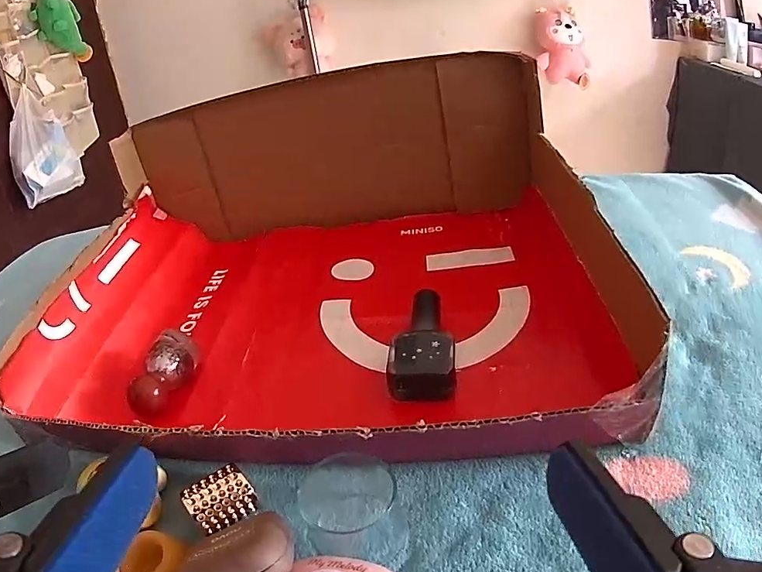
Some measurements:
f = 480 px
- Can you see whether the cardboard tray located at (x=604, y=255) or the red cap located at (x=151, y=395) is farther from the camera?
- The red cap
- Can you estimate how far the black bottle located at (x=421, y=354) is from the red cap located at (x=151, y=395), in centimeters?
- 15.3cm
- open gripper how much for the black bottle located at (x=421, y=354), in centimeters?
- 3.4cm
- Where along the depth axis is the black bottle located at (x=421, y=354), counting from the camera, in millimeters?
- 236mm
